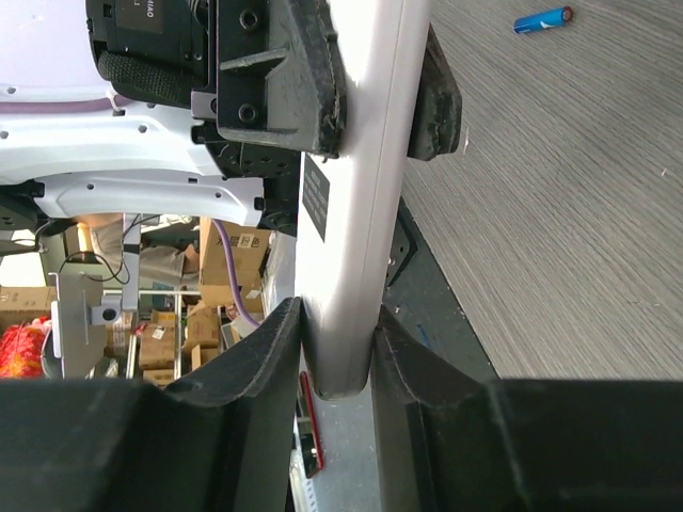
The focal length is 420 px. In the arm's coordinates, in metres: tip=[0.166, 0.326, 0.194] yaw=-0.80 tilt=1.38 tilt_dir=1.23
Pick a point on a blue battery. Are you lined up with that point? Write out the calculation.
Blue battery: at (553, 18)
Going straight down, the gripper lands at: (645, 318)
Offset right in the image ~ -0.022 m
Offset up in the image ~ 0.196 m
Image right, in the arm's axes = (cos(yaw), sin(yaw)) = (cos(-0.80), sin(-0.80)) = (0.697, -0.717)
Image up, in the arm's axes = (-sin(yaw), cos(yaw)) = (0.717, 0.697)
Move = offset right * image right + offset up * image up = -0.022 * (0.697, -0.717) + 0.196 * (0.717, 0.697) = (0.125, 0.152) m
Target = tip + move = (0.166, 0.326) + (0.125, 0.152) = (0.291, 0.478) m
Distance to move = sqrt(0.125**2 + 0.152**2) = 0.197 m
Lined up (within 0.02 m)? 0.197 >= 0.02, so no
